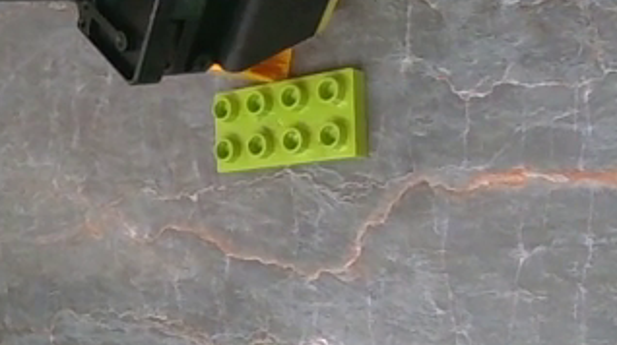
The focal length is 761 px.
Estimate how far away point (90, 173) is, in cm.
35.9
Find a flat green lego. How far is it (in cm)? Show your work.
Position in the image: (288, 119)
Edges: (285, 80), (296, 165)
Apparent size = sqrt((296 - 285)^2 + (165 - 80)^2) = 86 px
Real size: about 3.1 cm
Depth = focal length * real size / apparent size = 761 * 3.1 / 86 = 27.4 cm
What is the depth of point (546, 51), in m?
0.239
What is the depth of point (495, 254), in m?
0.251
